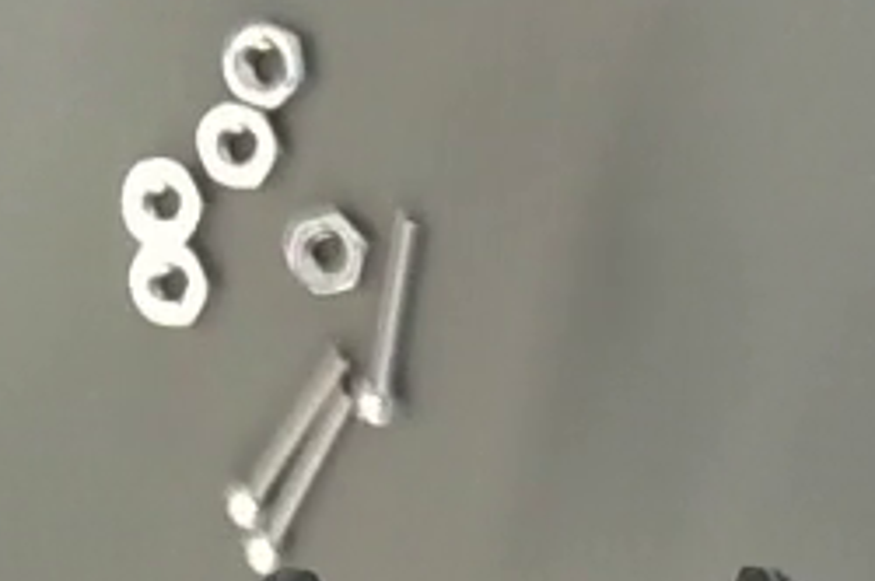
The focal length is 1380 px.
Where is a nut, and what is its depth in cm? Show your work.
Pixel: (260, 64)
Endpoints: (264, 22), (264, 110)
Apparent size = 110 − 22 = 88 px
Physical size ≈ 1.5 cm
Distance from the camera = focal length × physical size ÷ apparent size = 1380 × 1.5 ÷ 88 = 23.5 cm
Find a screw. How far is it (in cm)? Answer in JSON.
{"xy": [376, 397], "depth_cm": 23.7}
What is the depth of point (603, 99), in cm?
22.7
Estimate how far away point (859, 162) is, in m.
0.223
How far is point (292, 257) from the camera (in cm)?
23.7
